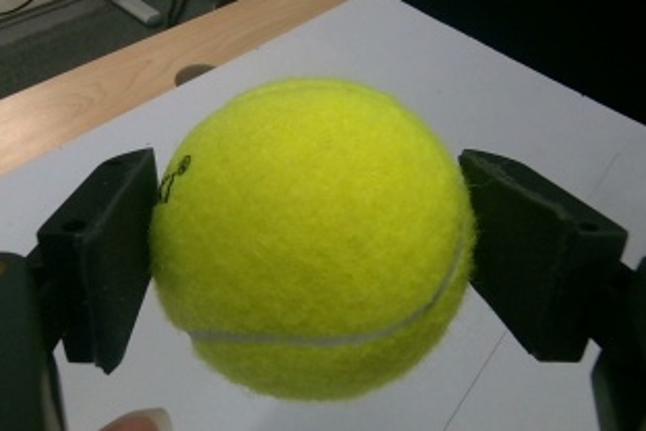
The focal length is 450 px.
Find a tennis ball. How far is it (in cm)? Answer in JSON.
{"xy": [311, 226], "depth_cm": 8.0}
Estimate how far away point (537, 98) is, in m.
0.415
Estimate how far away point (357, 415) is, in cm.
22.6
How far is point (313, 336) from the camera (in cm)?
8.3
